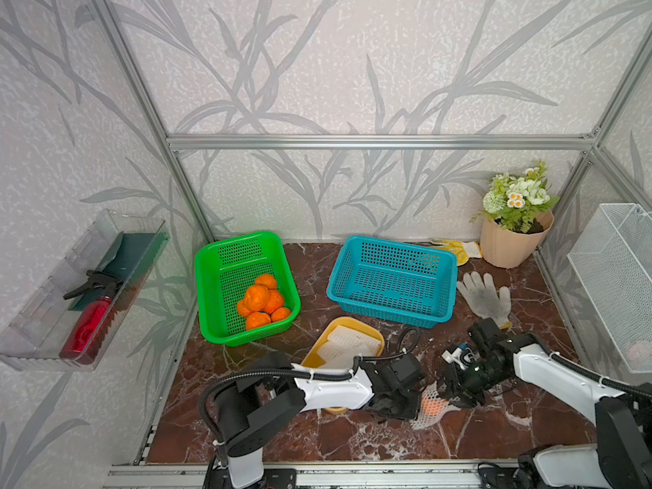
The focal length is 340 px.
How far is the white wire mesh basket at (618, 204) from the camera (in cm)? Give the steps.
Physical size: about 9.5 cm
Opposite edges: (599, 204), (638, 204)
Apparent size = 638 - 599 = 39 px
Depth = focal length * physical size / apparent size = 340 * 9.5 / 39 = 82.8 cm
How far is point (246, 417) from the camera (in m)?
0.459
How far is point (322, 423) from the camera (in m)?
0.844
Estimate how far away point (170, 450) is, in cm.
80.5
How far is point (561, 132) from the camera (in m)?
0.962
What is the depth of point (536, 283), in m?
1.131
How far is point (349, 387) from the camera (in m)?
0.574
